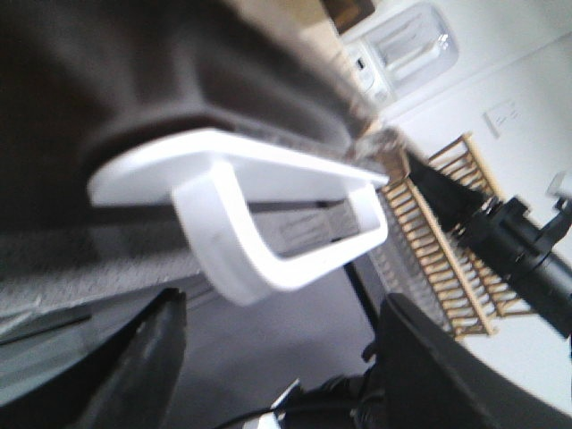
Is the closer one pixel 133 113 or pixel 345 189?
pixel 133 113

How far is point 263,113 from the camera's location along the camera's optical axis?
109 millimetres

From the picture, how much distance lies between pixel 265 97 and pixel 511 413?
0.077 meters

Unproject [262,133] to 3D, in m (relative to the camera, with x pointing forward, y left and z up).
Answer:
(0.116, 0.006, 0.017)

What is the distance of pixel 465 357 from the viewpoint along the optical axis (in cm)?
8.3

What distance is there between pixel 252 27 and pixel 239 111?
27 millimetres

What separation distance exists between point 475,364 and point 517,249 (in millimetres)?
368

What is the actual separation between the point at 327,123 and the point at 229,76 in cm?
7.8

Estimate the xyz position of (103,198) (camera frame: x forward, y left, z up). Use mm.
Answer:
(90, 37, 0)

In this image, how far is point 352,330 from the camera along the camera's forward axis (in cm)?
67.7

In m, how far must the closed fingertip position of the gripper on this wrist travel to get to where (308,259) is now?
0.020

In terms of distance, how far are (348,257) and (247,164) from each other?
0.082 m

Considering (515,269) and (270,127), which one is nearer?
(270,127)

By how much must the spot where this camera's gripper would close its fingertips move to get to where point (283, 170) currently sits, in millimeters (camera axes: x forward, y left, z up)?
(15, 0, 41)

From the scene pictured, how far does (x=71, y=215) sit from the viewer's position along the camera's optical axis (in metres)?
0.105

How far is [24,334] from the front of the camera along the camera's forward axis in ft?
0.718

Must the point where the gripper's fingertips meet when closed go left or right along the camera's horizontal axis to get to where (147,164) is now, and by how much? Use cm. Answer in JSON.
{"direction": "left", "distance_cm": 2.5}

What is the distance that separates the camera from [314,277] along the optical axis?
129mm

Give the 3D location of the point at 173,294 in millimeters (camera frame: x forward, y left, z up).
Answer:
(107, 27, -24)

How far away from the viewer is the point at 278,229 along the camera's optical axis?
1.798 ft

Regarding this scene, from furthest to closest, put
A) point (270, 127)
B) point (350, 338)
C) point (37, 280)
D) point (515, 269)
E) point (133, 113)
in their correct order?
point (350, 338), point (515, 269), point (37, 280), point (270, 127), point (133, 113)

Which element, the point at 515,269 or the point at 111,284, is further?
the point at 515,269

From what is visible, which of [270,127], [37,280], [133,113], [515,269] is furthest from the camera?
[515,269]

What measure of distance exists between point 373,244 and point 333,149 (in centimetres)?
6.2

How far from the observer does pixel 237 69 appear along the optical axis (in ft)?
0.272

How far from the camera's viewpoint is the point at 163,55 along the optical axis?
0.068 m

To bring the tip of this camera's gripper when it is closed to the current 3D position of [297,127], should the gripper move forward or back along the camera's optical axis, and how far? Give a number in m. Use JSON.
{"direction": "forward", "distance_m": 0.022}
